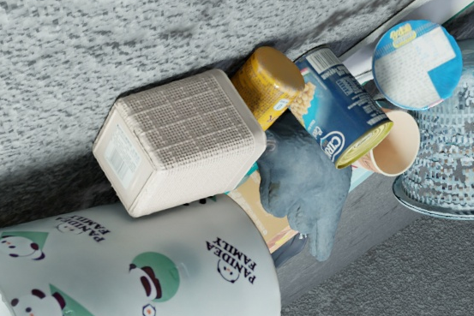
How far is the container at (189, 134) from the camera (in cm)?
67.7
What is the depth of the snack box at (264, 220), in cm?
110.1
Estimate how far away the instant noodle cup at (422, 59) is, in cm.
90.4
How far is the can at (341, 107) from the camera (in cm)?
82.5
